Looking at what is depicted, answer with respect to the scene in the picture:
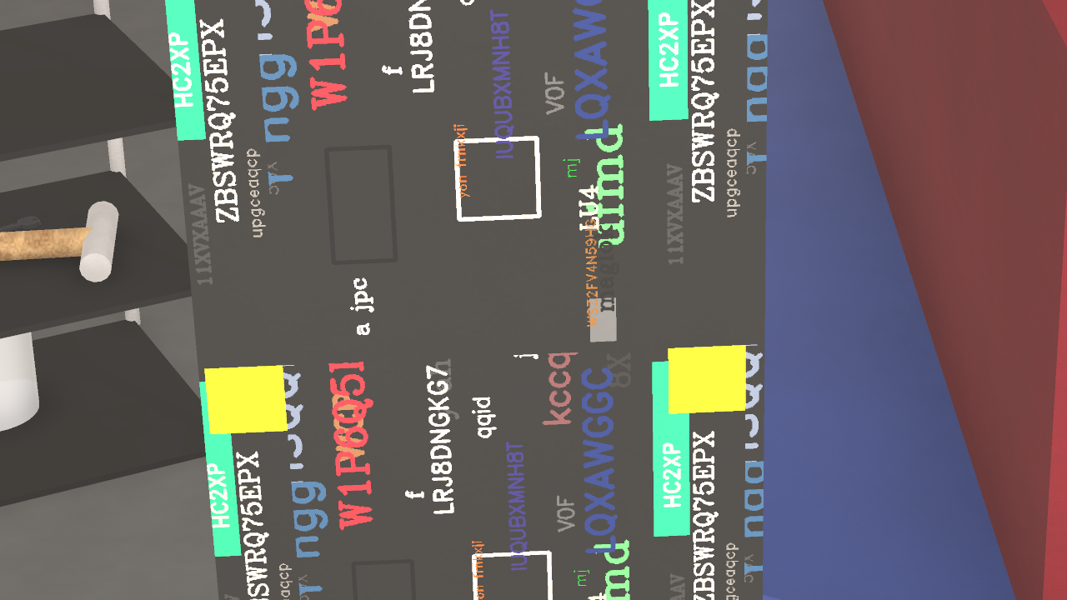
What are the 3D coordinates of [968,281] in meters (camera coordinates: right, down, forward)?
(0.091, -0.004, 0.587)

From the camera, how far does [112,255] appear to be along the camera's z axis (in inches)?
93.69

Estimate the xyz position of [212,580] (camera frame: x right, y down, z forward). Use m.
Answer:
(-0.256, 0.223, 2.233)

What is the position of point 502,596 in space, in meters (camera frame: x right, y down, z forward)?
(-0.005, 0.049, 0.466)

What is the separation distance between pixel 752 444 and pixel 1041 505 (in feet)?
0.264

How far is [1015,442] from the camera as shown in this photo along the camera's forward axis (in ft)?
1.758

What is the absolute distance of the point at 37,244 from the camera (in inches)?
94.37

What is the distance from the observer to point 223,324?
1.450 ft

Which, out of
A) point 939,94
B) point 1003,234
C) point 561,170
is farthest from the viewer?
point 939,94

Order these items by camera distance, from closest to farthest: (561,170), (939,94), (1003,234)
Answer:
(561,170) < (1003,234) < (939,94)

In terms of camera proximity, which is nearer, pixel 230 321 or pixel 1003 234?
pixel 230 321

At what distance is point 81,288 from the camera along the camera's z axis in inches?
92.81

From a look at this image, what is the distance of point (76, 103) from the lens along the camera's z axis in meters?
2.322

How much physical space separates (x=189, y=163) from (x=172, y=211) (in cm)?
248.7

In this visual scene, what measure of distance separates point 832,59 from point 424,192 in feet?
1.278

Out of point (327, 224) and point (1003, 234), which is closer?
point (327, 224)

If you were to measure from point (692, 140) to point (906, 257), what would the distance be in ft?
0.849

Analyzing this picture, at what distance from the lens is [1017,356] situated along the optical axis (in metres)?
0.531

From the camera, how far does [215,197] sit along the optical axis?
433 mm

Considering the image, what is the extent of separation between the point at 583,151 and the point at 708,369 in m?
0.043

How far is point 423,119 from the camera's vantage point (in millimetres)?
428

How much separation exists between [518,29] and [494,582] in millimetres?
97

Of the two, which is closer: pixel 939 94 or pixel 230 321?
pixel 230 321
